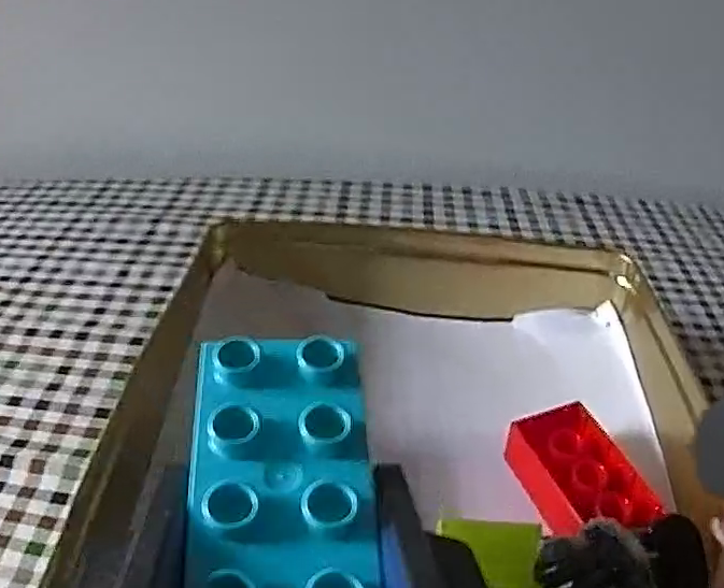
Report the depth value at the studded brick at pixel (283, 510). -> 3.9 inches
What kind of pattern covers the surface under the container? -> It is a checked pattern of dark and white squares.
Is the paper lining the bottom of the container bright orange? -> No, the paper lining the container is white.
How far back from the lens is the surface at (519, 38)? -> 16.0 inches
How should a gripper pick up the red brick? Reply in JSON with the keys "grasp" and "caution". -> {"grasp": "Close the jaws on two opposite long sides of the brick", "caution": "Avoid bumping the objects next to it or the wall of the container"}
Next, the distance between the spot at pixel (606, 585) and the gold tin at pixel (407, 257). -> 7.1 inches
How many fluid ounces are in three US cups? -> Three US cups hold 24 US fluid ounces.
